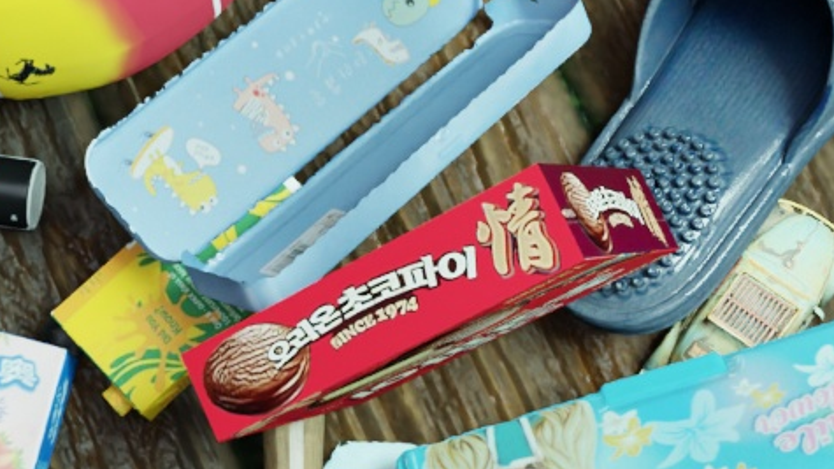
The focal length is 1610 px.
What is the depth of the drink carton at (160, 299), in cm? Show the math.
Opposite edges: (96, 366), (299, 181)
Physical size ≈ 12.0 cm
Size in pixels = √((299 − 96)² + (366 − 181)²) = 275 px
Distance = focal length × physical size ÷ size in pixels = 1610 × 12.0 ÷ 275 = 70.3 cm
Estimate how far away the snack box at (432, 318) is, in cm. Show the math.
Opposite edges: (203, 409), (652, 186)
Physical size ≈ 19.2 cm
Size in pixels = √((652 − 203)² + (409 − 186)²) = 501 px
Distance = focal length × physical size ÷ size in pixels = 1610 × 19.2 ÷ 501 = 61.7 cm
